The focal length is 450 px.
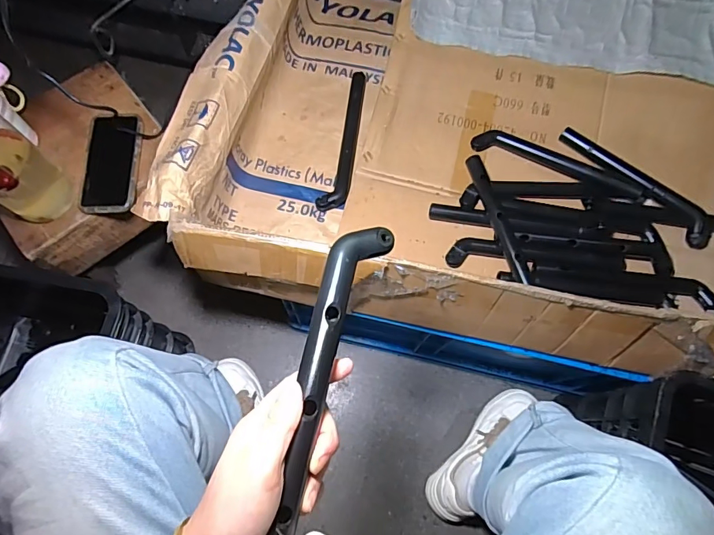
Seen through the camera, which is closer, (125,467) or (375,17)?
(125,467)

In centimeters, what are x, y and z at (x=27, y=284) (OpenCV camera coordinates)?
(-60.8, 3.2, 81.5)

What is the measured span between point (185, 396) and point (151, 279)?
0.462 m

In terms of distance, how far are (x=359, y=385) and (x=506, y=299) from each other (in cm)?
37.6

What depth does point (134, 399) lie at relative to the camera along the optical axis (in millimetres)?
397

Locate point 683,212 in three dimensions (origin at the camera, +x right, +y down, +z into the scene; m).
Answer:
(0.450, -0.075, 0.643)

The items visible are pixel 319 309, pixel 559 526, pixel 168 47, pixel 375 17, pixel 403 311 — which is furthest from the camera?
pixel 168 47

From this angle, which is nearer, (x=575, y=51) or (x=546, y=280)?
(x=546, y=280)

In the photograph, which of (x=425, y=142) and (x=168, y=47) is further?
(x=168, y=47)

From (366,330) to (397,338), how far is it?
58 mm

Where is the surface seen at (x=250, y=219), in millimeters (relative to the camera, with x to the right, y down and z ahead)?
(-160, -70, 672)

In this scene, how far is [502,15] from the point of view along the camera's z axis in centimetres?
75.7

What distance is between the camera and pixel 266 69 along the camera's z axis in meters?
0.664

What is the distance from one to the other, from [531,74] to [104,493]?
30.99 inches

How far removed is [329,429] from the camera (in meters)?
0.303

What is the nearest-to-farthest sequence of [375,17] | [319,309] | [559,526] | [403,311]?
[319,309], [559,526], [403,311], [375,17]

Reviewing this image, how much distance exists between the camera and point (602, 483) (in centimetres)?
36.3

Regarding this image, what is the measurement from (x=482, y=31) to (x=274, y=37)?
1.124ft

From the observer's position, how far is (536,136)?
0.716 metres

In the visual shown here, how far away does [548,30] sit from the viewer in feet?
2.447

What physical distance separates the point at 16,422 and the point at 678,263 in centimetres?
80.4

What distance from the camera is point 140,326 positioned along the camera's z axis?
626 millimetres

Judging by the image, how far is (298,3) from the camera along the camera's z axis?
728mm
